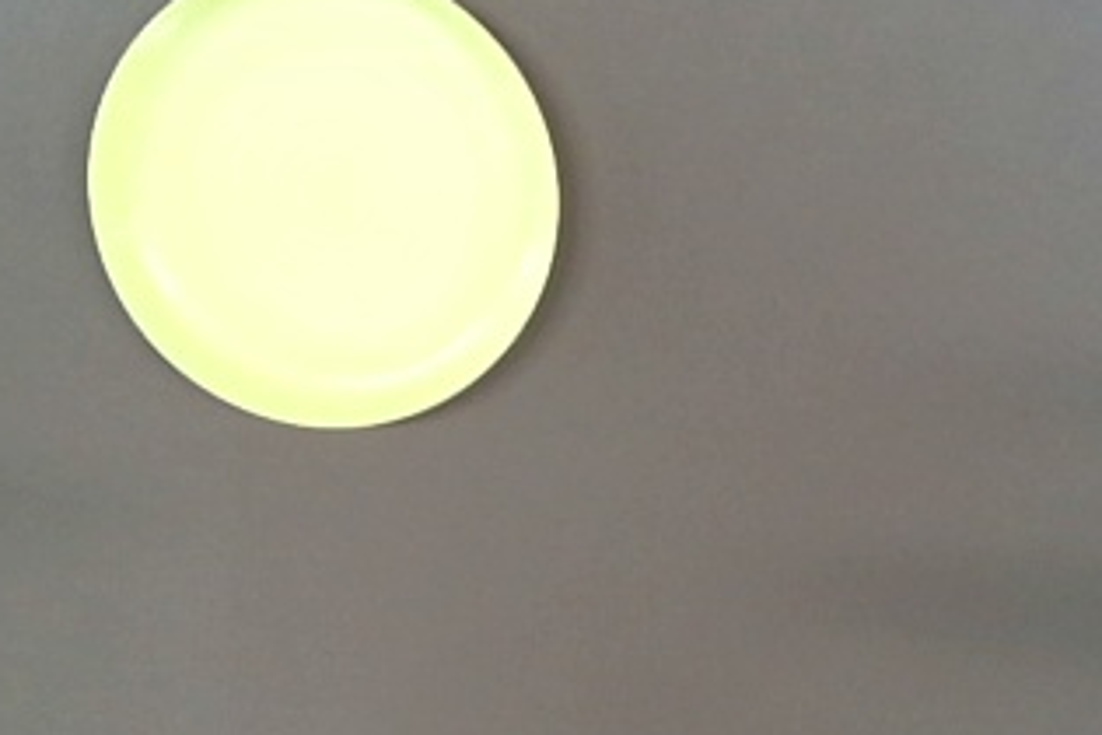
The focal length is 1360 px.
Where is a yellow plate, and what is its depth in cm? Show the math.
Pixel: (323, 201)
Edges: (153, 20), (495, 362)
Apparent size = √((495 − 153)² + (362 − 20)²) = 484 px
True size ≈ 18.6 cm
Distance from the camera = focal length × true size / apparent size = 1360 × 18.6 / 484 = 52.3 cm
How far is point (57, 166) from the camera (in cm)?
54.8
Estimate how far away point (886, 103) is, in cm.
53.4
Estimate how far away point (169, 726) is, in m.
0.622
